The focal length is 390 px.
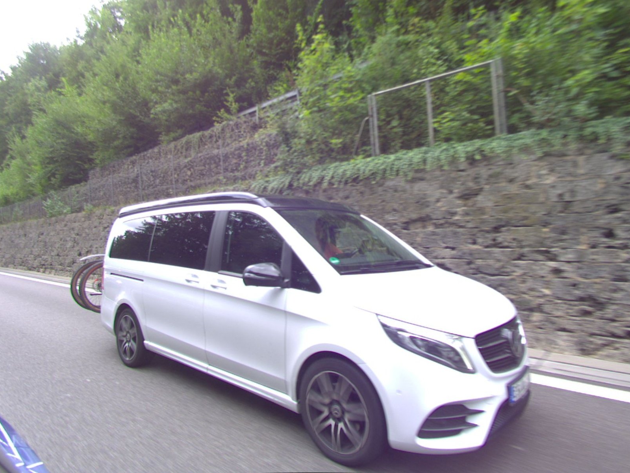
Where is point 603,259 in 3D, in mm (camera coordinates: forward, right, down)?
(4767, 3481, 275)

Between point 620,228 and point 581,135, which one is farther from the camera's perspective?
point 581,135

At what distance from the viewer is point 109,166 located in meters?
19.7

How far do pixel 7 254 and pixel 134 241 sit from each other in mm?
26786

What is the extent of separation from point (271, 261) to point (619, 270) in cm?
408

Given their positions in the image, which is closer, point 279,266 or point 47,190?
point 279,266

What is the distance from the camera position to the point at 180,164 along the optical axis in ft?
47.0

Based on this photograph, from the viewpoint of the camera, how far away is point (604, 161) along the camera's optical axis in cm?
502

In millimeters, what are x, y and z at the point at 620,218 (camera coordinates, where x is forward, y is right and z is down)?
(4766, 3691, -216)

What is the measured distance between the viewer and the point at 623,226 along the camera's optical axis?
15.6 ft

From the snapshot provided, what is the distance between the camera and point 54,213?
21224 mm

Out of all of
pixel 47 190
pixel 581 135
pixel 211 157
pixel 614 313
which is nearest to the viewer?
pixel 614 313

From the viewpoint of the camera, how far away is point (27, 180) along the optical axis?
29.0 m

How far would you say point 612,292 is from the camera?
461 cm

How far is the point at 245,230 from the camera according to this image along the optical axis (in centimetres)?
600

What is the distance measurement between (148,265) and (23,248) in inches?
928

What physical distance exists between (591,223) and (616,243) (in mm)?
393

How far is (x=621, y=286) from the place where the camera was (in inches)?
180

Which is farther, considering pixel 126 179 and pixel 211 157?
pixel 126 179

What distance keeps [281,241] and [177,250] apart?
148 cm

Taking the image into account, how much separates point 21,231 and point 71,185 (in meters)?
4.54

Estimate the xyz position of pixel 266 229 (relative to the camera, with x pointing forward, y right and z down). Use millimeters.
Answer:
(5287, -654, -83)

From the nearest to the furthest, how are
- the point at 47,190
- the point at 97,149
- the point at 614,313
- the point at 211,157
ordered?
1. the point at 614,313
2. the point at 211,157
3. the point at 97,149
4. the point at 47,190
